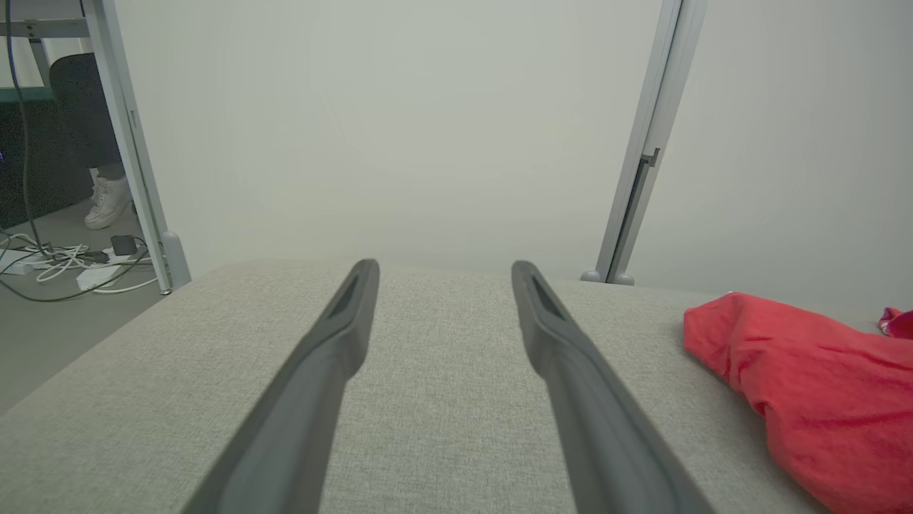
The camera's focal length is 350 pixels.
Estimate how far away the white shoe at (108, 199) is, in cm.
148.4
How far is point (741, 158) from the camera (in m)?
0.64
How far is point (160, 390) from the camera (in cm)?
26.4
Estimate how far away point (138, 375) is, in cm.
27.8
